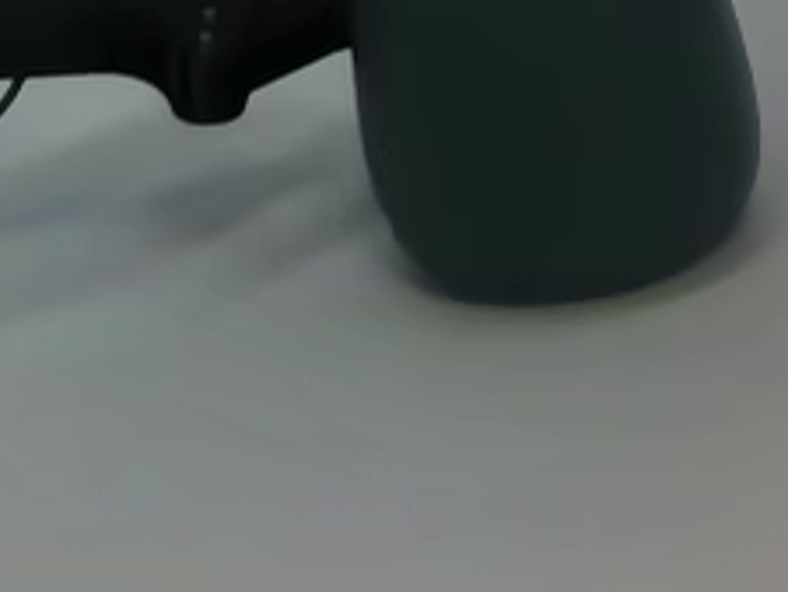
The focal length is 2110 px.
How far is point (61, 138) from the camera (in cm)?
66.0
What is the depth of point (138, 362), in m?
0.507
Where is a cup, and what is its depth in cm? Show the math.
Location: (555, 99)
Edge pixels: (357, 116), (745, 38)
Size in the image = sqrt((745 - 357)^2 + (116 - 38)^2) = 396 px
Real size ≈ 9.2 cm
Depth = focal length * real size / size in the image = 2110 * 9.2 / 396 = 49.0 cm
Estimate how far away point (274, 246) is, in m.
0.551
